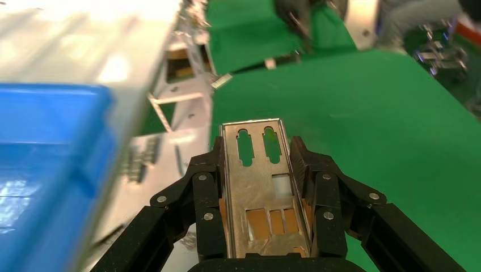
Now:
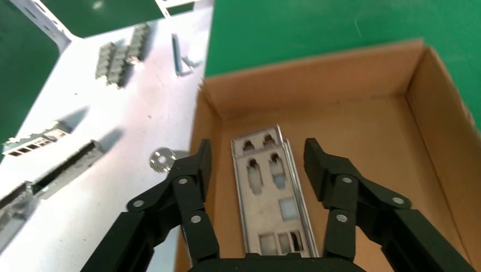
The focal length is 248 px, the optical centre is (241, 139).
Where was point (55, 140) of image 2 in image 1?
hidden
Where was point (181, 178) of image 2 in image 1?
on the gripper
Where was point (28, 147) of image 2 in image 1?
hidden
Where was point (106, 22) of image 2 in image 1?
hidden
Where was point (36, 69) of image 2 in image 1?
hidden
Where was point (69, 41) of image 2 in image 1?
hidden
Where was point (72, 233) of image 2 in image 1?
out of view
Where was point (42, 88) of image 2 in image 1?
hidden
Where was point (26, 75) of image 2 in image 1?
hidden
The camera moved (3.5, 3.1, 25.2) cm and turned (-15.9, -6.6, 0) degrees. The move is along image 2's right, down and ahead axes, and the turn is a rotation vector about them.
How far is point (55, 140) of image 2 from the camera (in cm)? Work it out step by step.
Match in image 1: hidden, so can't triangulate
Depth ≈ 49.2 cm
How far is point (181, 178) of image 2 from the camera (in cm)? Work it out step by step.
Match in image 1: it moves with the camera, so can't triangulate
Depth ≈ 12.1 cm
